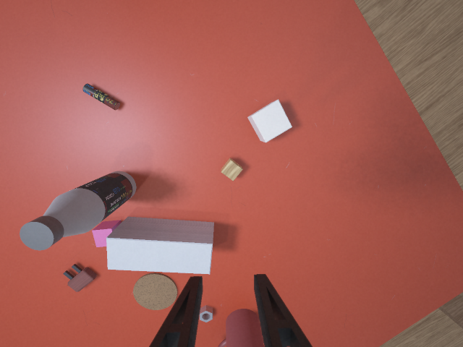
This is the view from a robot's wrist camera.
| side shift to align with the battery | 0.186 m to the left. |
| in-hand camera vertical offset from the gripper axis to the battery | 0.128 m up. |
| TCP correction for the coaster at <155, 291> | 0.142 m to the left, 0.233 m down. |
| the cube at <270, 121> left-right relation to gripper | Right. |
| left-right and up-down from the gripper axis to the cube at <231, 169> | 0.009 m to the right, 0.017 m up. |
| fingertip-to-block at <160, 246> lateral offset | 0.098 m to the left. |
| sideways alignment to the nut | 0.043 m to the left. |
